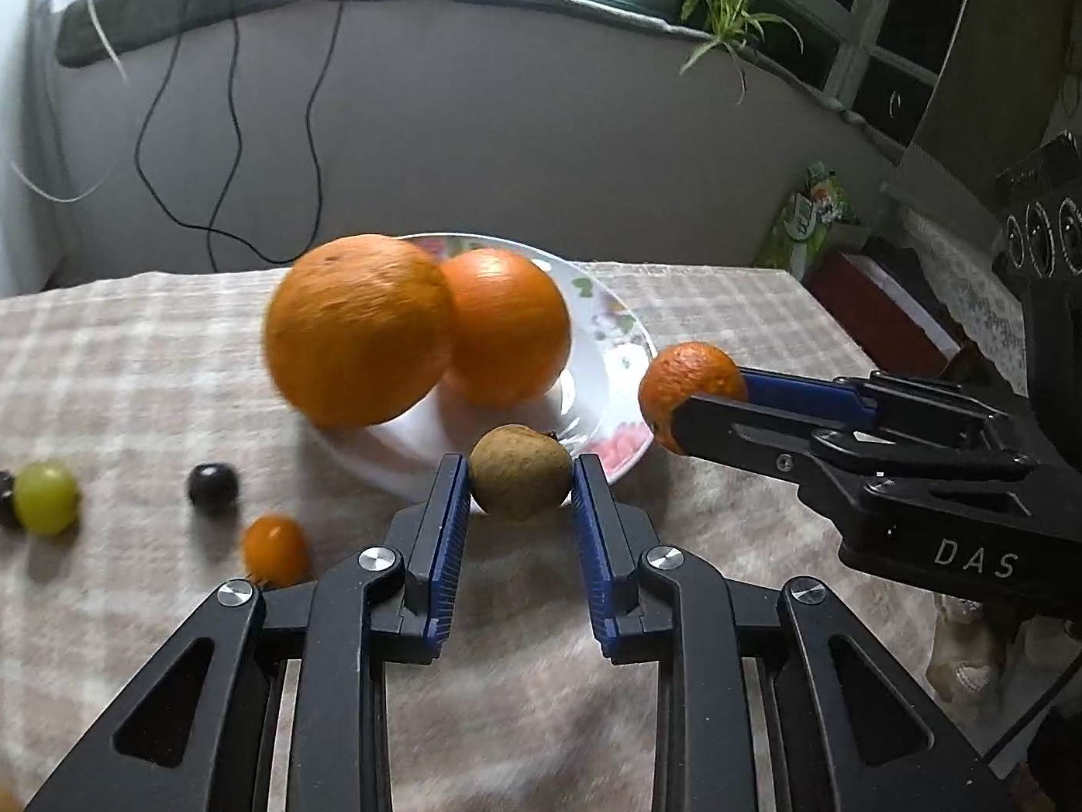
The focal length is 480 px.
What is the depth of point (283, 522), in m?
0.15
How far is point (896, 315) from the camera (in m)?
0.63
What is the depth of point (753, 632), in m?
0.06
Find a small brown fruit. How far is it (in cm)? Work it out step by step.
Position in the image: (520, 471)
Endpoints: (469, 472), (571, 472)
Apparent size = 571 - 469 = 102 px
Physical size ~ 2.5 cm
Distance from the camera = focal length * physical size / apparent size = 480 * 2.5 / 102 = 11.8 cm
